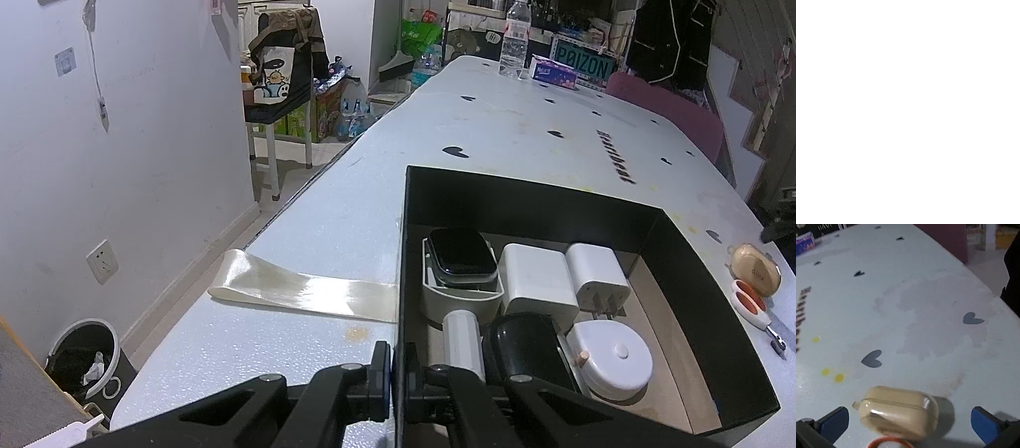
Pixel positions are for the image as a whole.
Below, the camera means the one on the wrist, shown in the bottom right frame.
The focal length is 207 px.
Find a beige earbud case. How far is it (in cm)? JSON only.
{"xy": [900, 412], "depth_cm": 16.5}
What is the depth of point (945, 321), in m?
0.281
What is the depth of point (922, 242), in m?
0.475
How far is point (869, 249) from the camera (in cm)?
49.1
